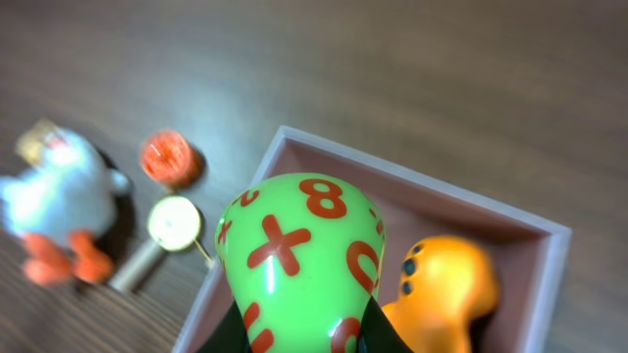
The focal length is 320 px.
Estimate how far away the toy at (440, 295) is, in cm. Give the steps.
True size ~ 6.1 cm
Edges: (401, 278), (484, 315)
Apparent size = sqrt((484 - 401)**2 + (315 - 278)**2) = 91 px
Depth = focal length * true size / apparent size = 320 * 6.1 / 91 = 21.5 cm
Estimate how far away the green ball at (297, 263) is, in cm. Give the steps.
True size ~ 4.0 cm
Edges: (224, 263), (381, 263)
Apparent size = 381 - 224 = 157 px
Depth = focal length * true size / apparent size = 320 * 4.0 / 157 = 8.2 cm
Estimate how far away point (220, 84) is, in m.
0.367
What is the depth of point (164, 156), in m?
0.320
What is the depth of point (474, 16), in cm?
35.1
